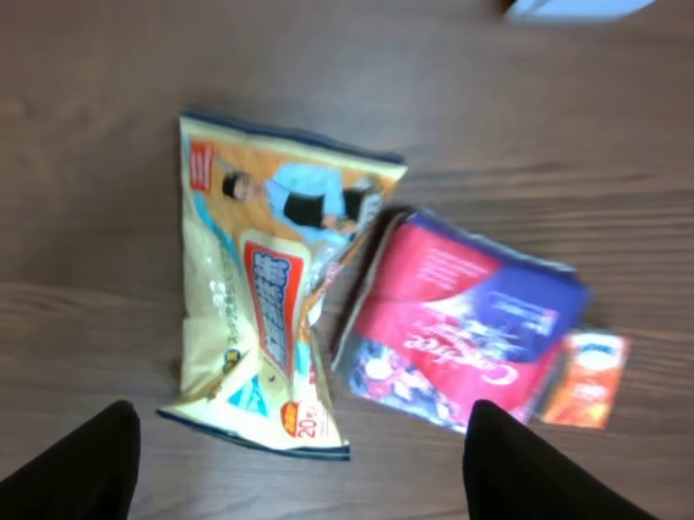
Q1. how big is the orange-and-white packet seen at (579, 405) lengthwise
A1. It's about 7.5 centimeters long.

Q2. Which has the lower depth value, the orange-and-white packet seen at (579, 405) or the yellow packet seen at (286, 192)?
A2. The yellow packet, it seems.

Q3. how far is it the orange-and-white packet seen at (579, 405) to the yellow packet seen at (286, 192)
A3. They're about 26.7 centimeters apart.

